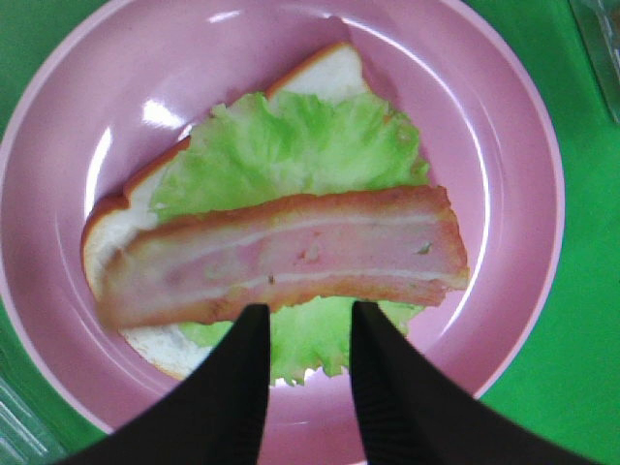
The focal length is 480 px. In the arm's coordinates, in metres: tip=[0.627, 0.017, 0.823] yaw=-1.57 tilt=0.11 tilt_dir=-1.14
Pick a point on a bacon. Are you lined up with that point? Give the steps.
Bacon: pixel (292, 256)
Going straight down, the gripper lands at: (289, 248)
Offset right in the image ~ 0.001 m
Offset up in the image ~ -0.003 m
Image right, in the arm's axes = (cos(yaw), sin(yaw)) = (cos(-1.57), sin(-1.57)) = (0.001, -1.000)
Image up, in the arm's axes = (-sin(yaw), cos(yaw)) = (1.000, 0.001)
Move = offset right * image right + offset up * image up = 0.001 * (0.001, -1.000) + (-0.003) * (1.000, 0.001) = (-0.003, -0.001) m
Target = tip + move = (0.627, 0.017) + (-0.003, -0.001) = (0.624, 0.016) m
Length of the move = sqrt((-0.003)**2 + (-0.001)**2) = 0.003 m
Lined up (within 0.02 m)? 0.003 < 0.02, so yes
